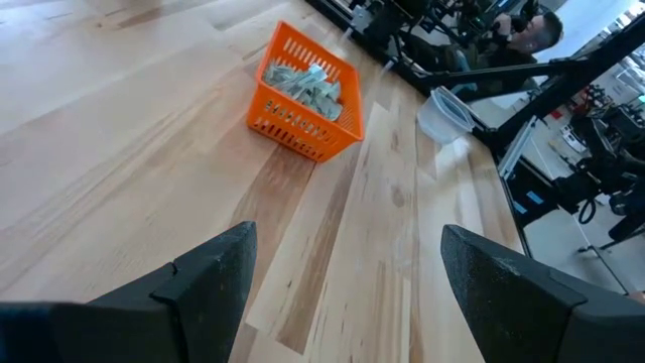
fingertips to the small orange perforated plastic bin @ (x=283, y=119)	21.6 centimeters
